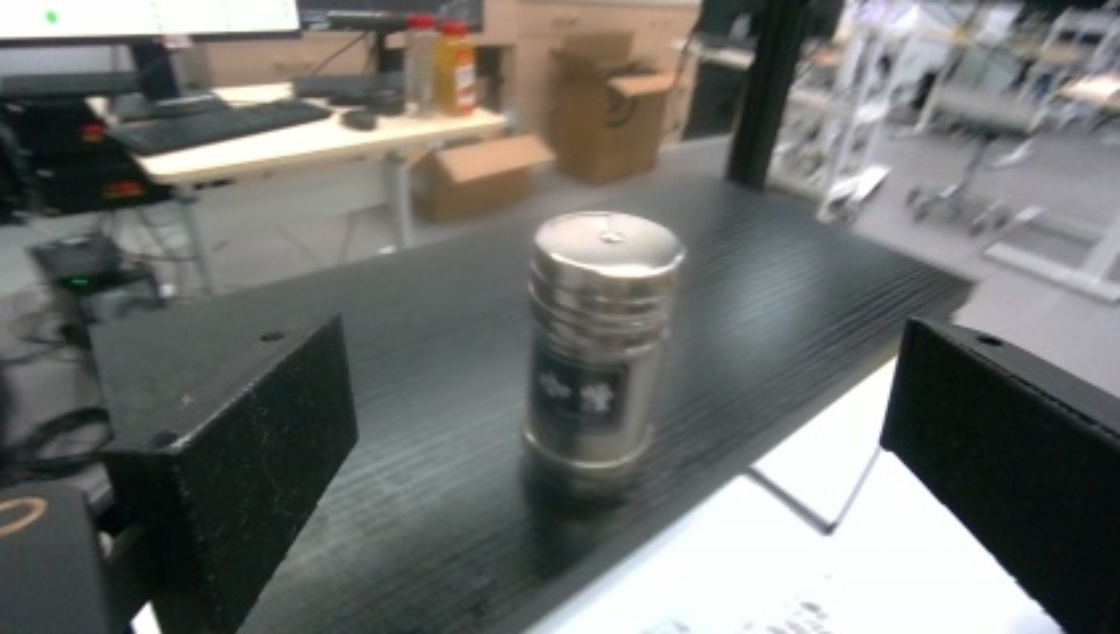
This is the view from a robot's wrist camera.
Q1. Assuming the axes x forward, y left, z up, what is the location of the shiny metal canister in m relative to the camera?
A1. [0.149, -0.010, -0.009]

